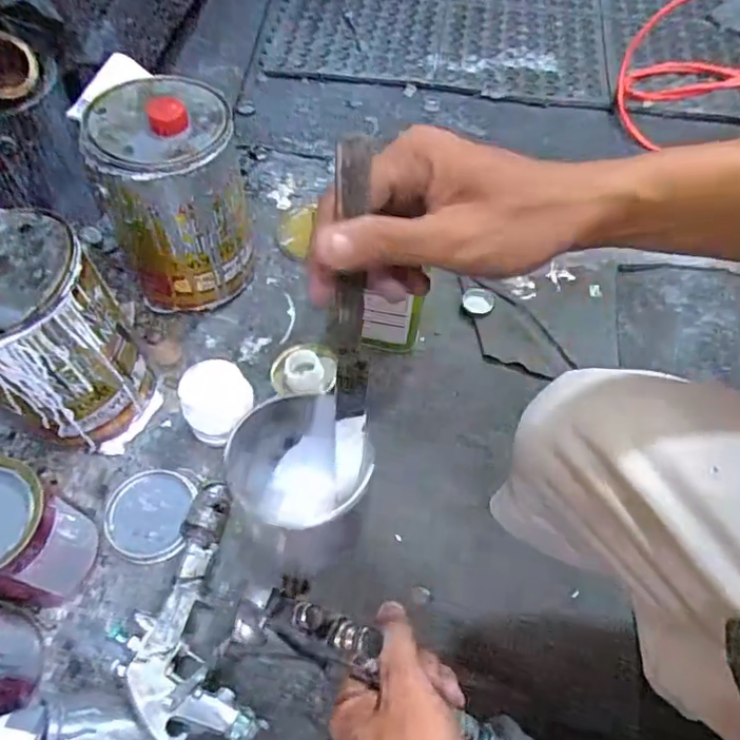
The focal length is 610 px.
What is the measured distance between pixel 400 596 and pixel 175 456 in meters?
0.292

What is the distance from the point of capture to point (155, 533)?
64.1cm

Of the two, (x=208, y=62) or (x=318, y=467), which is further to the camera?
(x=208, y=62)

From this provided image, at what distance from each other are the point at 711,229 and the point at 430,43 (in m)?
0.937

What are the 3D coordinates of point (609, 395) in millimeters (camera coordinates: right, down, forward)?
(155, 17, 393)

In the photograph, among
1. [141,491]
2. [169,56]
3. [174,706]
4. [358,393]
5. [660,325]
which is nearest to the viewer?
[358,393]

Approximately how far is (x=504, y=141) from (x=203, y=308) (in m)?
0.586

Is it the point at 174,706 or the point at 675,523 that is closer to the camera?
the point at 675,523

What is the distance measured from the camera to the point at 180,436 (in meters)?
0.697

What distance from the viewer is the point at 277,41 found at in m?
1.053

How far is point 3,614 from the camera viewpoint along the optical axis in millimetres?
577

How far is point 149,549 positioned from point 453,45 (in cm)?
98.3

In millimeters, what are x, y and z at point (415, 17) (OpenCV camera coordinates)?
(86, -659, 1135)

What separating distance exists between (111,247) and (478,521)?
1.993ft

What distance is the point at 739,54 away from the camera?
1.196 meters

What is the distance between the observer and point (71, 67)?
2.590 ft

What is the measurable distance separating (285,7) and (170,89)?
54.8 cm

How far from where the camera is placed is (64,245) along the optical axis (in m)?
0.549

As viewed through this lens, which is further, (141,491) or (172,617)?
(141,491)

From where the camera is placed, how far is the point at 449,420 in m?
0.708

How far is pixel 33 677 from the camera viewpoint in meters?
0.565

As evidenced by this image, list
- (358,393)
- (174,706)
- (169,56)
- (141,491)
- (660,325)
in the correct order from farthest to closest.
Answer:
(169,56)
(660,325)
(141,491)
(174,706)
(358,393)

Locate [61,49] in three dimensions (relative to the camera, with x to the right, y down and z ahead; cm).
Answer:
(-39.1, -40.7, 77.1)
